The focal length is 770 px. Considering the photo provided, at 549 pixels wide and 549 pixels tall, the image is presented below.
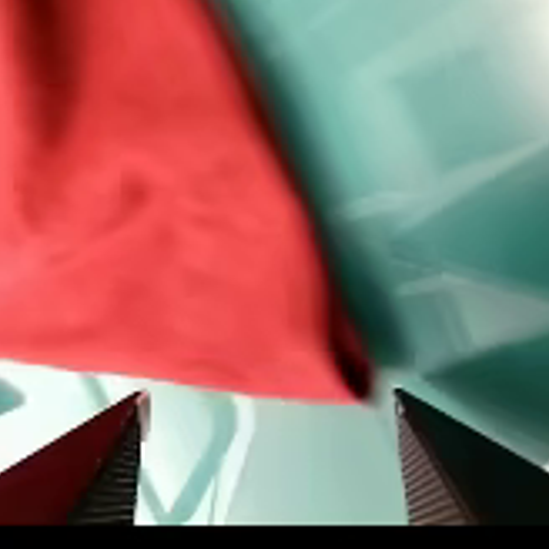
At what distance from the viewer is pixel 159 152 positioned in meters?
0.184

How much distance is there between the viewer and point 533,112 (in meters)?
0.127

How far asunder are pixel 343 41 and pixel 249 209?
0.149 ft

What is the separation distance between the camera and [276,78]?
159mm

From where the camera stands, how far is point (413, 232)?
153 mm

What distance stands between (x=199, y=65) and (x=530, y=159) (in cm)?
7.4

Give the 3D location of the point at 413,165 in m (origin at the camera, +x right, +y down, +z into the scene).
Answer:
(0.026, -0.020, 0.146)

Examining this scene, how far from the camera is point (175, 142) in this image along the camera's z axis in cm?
18.0

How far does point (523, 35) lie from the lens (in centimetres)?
12.3

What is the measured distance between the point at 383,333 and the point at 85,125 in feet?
0.303

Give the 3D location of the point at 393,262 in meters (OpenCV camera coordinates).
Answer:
(0.024, -0.002, 0.159)

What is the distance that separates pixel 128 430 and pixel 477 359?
0.071 meters

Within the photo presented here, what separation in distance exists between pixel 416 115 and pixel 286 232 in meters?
0.043

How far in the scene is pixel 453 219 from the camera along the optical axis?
0.477ft

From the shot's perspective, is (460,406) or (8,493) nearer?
(8,493)

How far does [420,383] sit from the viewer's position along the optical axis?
0.169m

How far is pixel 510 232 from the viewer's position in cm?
13.9

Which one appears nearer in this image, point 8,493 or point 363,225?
point 8,493

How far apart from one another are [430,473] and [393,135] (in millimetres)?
64

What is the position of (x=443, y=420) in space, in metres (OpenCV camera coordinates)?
(0.032, 0.027, 0.145)
